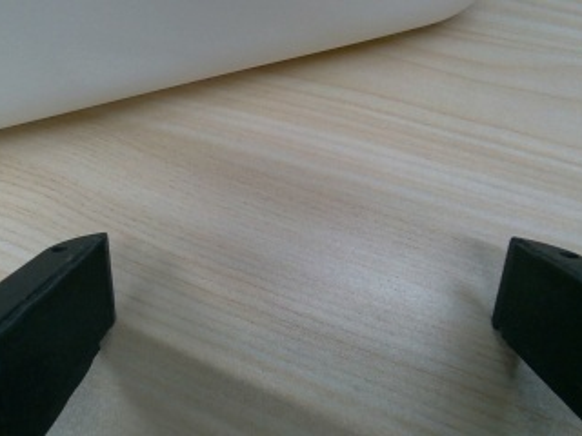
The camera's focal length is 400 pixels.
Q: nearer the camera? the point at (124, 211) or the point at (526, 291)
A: The point at (526, 291)
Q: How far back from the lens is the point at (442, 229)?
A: About 134 mm
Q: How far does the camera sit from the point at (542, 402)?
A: About 112 mm
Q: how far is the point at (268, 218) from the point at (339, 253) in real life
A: About 26 mm
